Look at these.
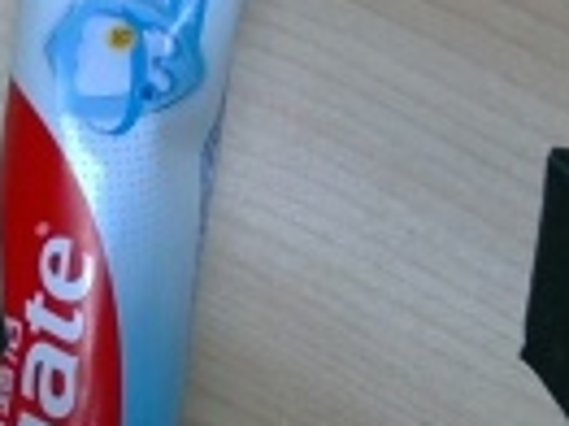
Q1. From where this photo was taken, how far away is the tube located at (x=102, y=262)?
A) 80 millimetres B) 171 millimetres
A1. B

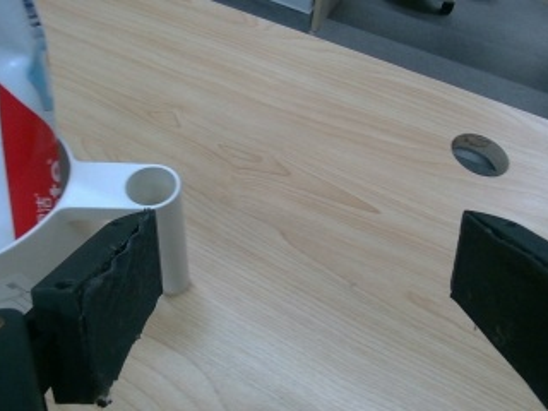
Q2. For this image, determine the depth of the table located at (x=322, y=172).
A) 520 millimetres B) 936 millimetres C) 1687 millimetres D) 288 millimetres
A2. D

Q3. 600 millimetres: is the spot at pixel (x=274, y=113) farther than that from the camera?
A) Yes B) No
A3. B

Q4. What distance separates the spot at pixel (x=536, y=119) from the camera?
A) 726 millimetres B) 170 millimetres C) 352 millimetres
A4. C

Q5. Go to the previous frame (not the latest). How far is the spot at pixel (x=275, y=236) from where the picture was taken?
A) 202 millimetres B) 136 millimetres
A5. A

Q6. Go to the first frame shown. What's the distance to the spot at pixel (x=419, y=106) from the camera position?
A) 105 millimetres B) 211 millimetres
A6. B

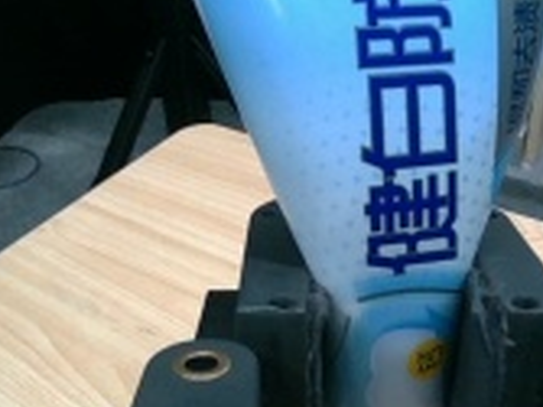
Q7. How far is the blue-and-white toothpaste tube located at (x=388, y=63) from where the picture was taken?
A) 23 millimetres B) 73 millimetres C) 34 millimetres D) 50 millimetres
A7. B

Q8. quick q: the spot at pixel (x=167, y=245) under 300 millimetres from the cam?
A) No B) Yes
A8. A

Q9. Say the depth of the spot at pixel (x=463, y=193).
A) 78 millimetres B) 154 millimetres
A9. A

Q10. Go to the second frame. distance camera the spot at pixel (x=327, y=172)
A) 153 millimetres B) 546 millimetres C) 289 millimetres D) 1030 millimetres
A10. C

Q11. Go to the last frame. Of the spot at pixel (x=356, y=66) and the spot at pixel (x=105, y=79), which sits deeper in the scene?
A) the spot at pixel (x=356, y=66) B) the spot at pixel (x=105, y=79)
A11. B

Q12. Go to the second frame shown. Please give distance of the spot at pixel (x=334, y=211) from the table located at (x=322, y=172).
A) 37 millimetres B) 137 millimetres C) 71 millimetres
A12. A

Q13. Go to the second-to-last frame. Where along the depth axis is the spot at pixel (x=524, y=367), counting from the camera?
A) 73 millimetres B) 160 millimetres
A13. A

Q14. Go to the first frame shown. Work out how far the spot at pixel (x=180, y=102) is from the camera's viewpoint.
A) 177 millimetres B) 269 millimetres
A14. A

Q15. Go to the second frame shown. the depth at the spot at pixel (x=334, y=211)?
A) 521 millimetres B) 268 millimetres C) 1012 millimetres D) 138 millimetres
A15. B

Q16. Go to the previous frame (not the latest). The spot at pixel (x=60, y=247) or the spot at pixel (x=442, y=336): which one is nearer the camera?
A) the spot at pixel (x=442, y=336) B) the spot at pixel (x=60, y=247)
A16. B

